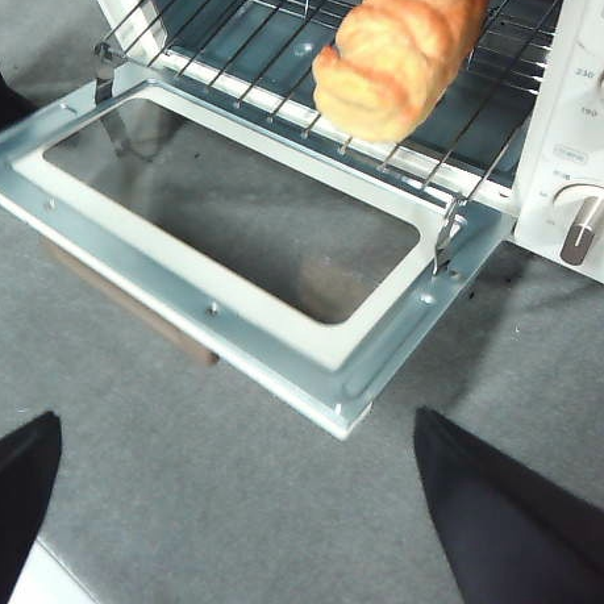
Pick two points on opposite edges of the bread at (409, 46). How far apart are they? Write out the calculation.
True size ≈ 5.9 cm
Opposite edges: (354, 7), (454, 78)
Size in pixels = sqrt((454 - 354)^2 + (78 - 7)^2) = 123 px
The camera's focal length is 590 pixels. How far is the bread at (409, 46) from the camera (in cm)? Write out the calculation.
Depth = focal length * true size / size in pixels = 590 * 5.9 / 123 = 28.3 cm
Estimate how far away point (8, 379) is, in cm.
39.7
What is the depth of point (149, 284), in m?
0.290
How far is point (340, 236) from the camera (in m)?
0.389
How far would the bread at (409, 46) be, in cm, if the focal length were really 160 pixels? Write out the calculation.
Depth = focal length * true size / size in pixels = 160 * 5.9 / 123 = 7.7 cm
